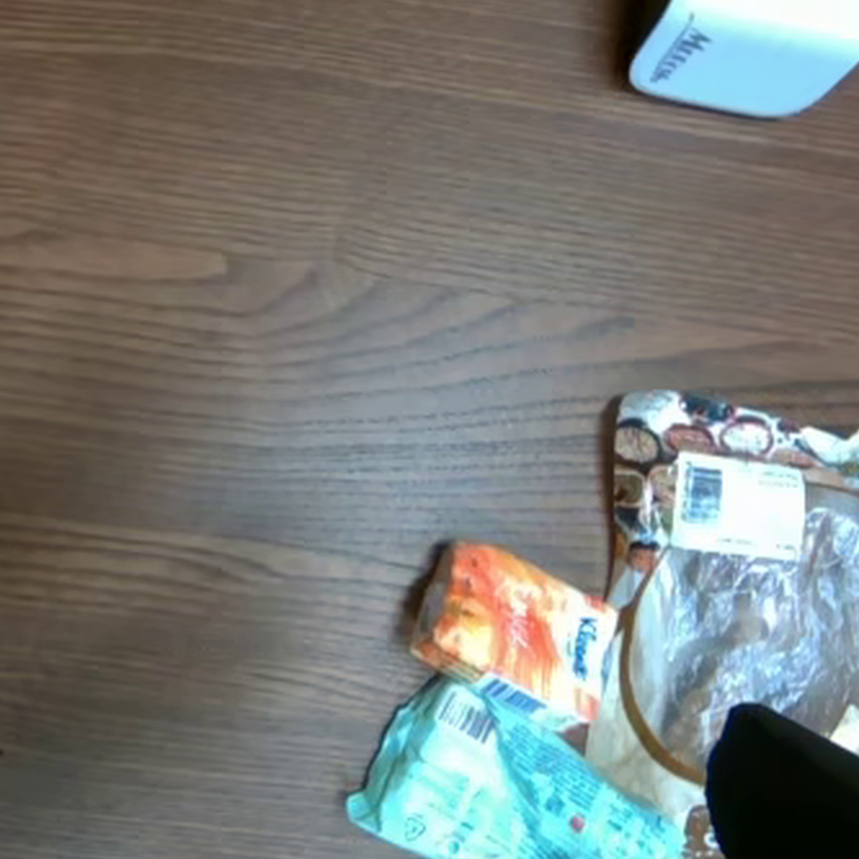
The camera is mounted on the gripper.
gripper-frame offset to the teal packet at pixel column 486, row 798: Right: 7.2 cm, down: 20.4 cm, forward: 16.8 cm
